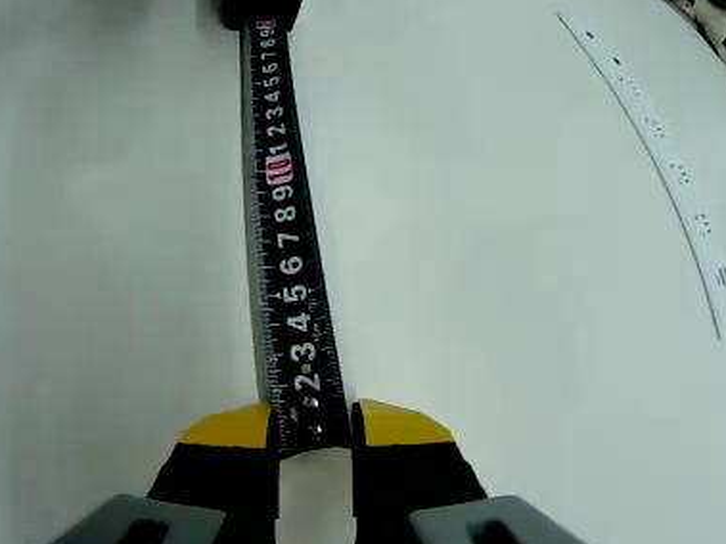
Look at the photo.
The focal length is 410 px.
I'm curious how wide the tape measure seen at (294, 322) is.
0.023m.

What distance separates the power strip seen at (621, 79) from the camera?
0.258m.

